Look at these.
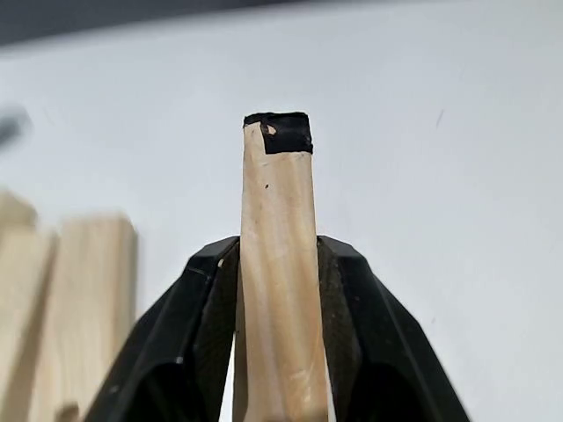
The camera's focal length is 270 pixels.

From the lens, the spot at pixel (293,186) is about 0.10 m away.
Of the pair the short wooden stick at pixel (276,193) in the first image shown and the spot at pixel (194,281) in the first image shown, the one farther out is the short wooden stick at pixel (276,193) in the first image shown.
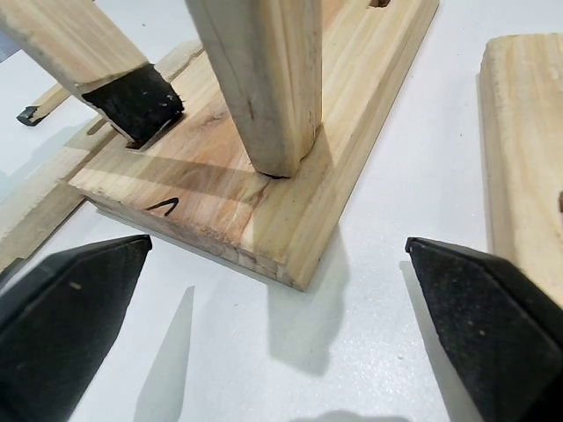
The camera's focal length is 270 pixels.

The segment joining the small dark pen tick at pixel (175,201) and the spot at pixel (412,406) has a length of 0.12 m.
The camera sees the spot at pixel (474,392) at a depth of 0.07 m.
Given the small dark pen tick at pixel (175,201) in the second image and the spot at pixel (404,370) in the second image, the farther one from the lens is the small dark pen tick at pixel (175,201) in the second image.
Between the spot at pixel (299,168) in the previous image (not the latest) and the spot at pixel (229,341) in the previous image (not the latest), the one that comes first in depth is the spot at pixel (229,341) in the previous image (not the latest).
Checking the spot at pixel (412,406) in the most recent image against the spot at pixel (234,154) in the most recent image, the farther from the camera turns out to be the spot at pixel (234,154) in the most recent image.
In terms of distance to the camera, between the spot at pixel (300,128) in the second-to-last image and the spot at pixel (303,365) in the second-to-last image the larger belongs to the spot at pixel (300,128) in the second-to-last image.
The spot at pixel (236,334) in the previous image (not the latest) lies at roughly 0.09 m from the camera.
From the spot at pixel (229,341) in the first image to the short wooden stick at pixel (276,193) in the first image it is 0.05 m.
